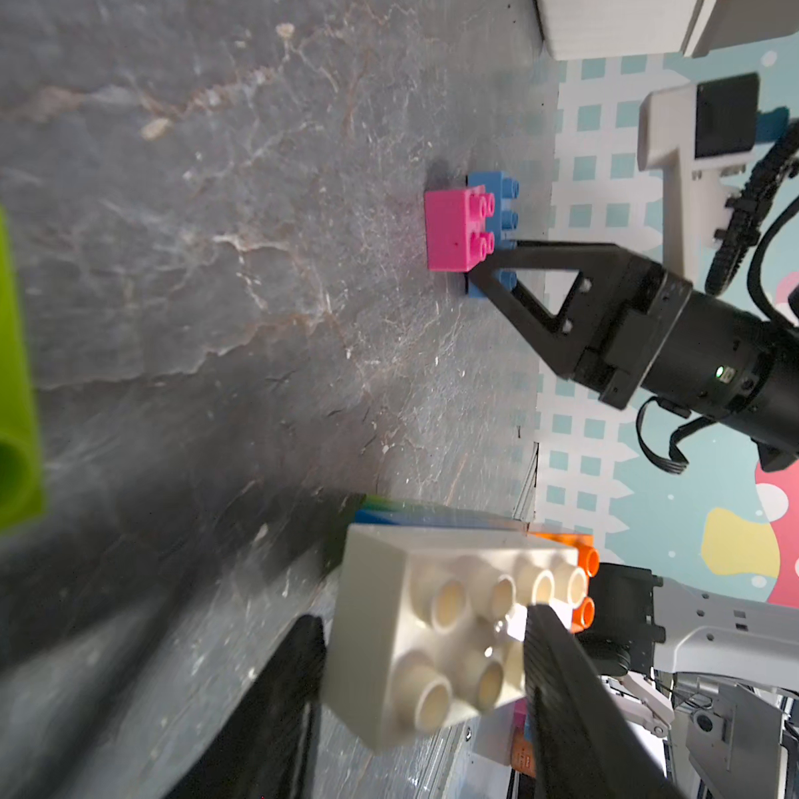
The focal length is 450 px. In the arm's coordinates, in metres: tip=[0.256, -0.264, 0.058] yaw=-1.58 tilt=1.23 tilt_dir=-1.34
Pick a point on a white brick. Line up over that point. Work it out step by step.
White brick: pixel (431, 622)
Going straight down, the gripper lands at: (420, 640)
Offset right in the image: about -0.004 m
Offset up in the image: about 0.010 m
Image right, in the arm's axes = (cos(yaw), sin(yaw)) = (cos(-1.58), sin(-1.58)) = (-0.009, -1.000)
Image up, in the arm's axes = (-sin(yaw), cos(yaw)) = (1.000, -0.009)
Move = offset right * image right + offset up * image up = -0.004 * (-0.009, -1.000) + 0.010 * (1.000, -0.009) = (0.010, 0.004) m
Target = tip + move = (0.256, -0.264) + (0.010, 0.004) = (0.266, -0.260) m
Distance to move = sqrt(0.010^2 + 0.004^2) = 0.011 m
Lined up before moving (within 0.02 m)? 0.011 < 0.02, so yes
